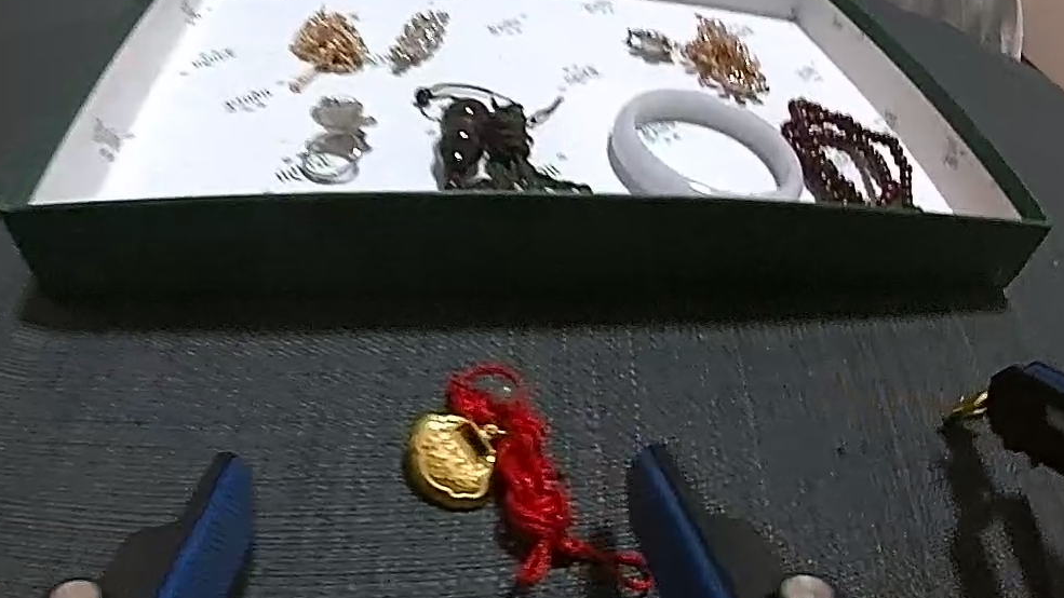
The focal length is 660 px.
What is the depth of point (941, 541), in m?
0.123
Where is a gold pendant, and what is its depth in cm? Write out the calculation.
Pixel: (448, 453)
Edge pixels: (438, 505), (461, 416)
Apparent span = √((461 − 438)² + (505 − 416)²) = 92 px
Physical span ≈ 1.9 cm
Distance from the camera = focal length × physical span ÷ apparent span = 660 × 1.9 ÷ 92 = 13.6 cm
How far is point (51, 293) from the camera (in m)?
0.159
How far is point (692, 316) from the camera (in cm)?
16.8
